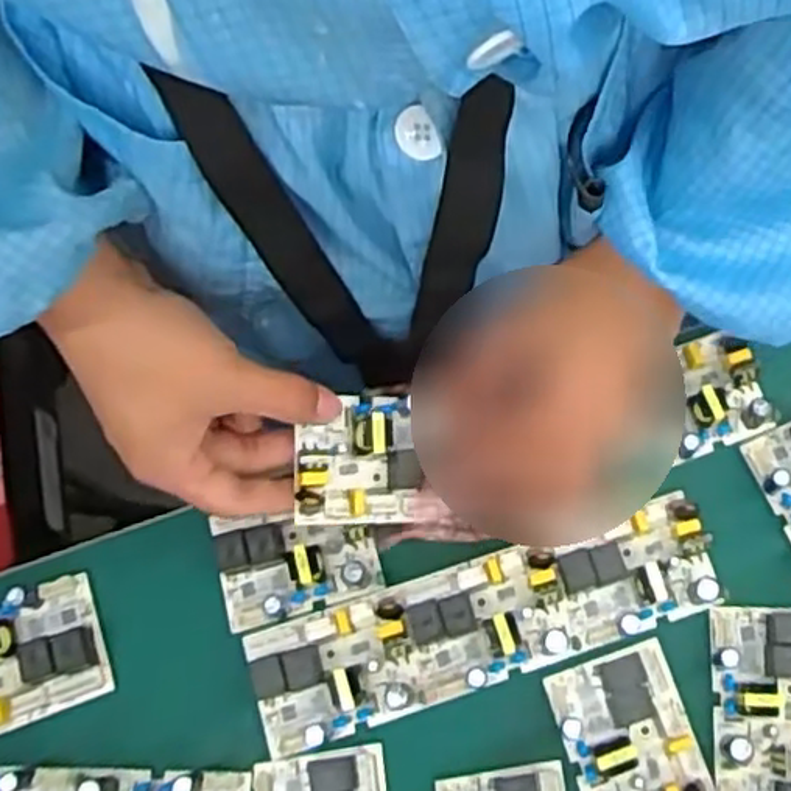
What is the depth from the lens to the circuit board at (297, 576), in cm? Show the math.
Edge pixels: (219, 575), (383, 576)
Actual size across the view ≈ 8.4 cm
Apparent size = √((383 - 219)² + (576 - 575)²) = 164 px
Focal length ≈ 940 px
Distance from the camera = focal length × actual size / apparent size = 940 × 8.4 / 164 = 48.1 cm
